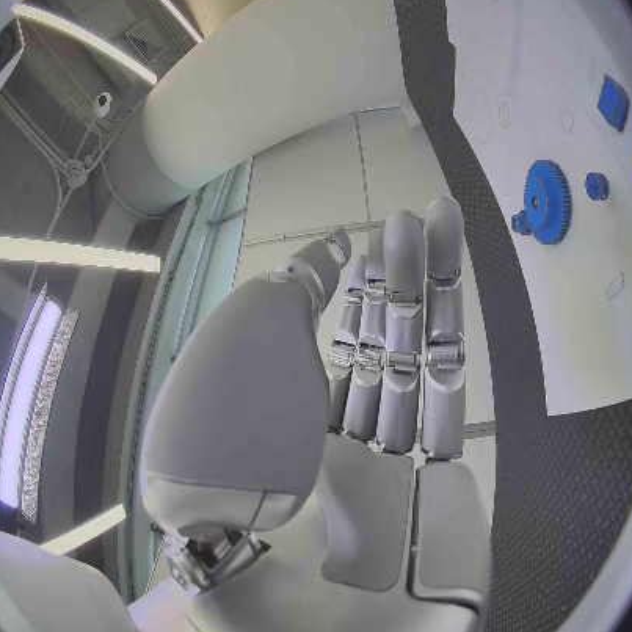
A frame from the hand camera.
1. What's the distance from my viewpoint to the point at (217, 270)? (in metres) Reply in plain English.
In camera coordinates, the point at (217, 270) has a depth of 1.76 m.
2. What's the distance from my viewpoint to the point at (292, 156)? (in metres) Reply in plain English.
In camera coordinates, the point at (292, 156) has a depth of 1.42 m.
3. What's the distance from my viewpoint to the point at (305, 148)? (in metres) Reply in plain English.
In camera coordinates, the point at (305, 148) has a depth of 1.41 m.
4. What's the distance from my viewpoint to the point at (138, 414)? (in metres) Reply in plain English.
In camera coordinates, the point at (138, 414) has a depth of 1.14 m.
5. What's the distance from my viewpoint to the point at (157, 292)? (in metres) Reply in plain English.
In camera coordinates, the point at (157, 292) has a depth of 1.35 m.
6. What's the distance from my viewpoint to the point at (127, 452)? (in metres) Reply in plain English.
In camera coordinates, the point at (127, 452) has a depth of 1.00 m.
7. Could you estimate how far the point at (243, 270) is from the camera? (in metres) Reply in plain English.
In camera coordinates, the point at (243, 270) has a depth of 1.25 m.
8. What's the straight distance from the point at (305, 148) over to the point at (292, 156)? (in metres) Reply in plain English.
The point at (305, 148) and the point at (292, 156) sit about 0.11 m from each other.
